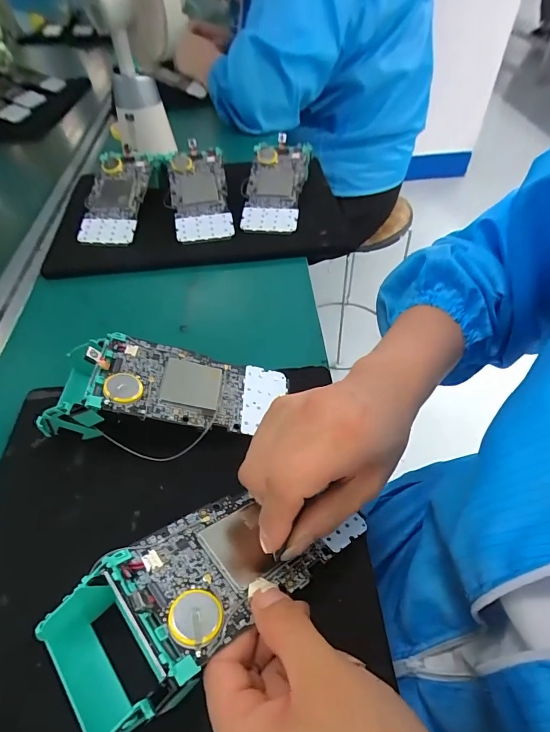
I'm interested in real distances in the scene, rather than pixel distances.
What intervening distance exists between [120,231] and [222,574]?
42.0 centimetres

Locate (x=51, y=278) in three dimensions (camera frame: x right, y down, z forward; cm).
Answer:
(-24.4, -8.8, 44.9)

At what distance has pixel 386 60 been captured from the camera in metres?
0.840

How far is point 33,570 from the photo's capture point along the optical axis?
224mm

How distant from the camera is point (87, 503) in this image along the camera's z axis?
9.93 inches

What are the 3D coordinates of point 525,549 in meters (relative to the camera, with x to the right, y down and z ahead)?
(0.106, 0.079, 0.157)

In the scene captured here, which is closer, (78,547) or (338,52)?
(78,547)

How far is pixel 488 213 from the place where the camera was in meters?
0.313

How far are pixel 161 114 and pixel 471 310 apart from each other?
58.3 centimetres

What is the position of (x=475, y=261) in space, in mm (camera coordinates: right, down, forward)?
(141, -70, 293)

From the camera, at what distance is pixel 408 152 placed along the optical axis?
3.242 feet

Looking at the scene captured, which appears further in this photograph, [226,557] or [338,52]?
[338,52]

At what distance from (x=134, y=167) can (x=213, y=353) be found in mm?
254

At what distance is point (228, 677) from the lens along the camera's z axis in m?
0.145

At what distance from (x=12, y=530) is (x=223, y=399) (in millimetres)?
159

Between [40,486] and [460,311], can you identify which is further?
[460,311]

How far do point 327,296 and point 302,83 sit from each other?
2.957 ft

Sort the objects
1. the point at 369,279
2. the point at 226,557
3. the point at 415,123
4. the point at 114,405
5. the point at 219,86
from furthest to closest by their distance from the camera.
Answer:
the point at 369,279 > the point at 415,123 > the point at 219,86 > the point at 114,405 > the point at 226,557

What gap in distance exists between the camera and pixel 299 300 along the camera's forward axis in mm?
474

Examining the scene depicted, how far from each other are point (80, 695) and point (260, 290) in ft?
1.278

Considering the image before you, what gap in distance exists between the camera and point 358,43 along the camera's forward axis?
80.5 cm

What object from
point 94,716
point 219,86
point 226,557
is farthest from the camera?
point 219,86

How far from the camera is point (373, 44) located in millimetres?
819
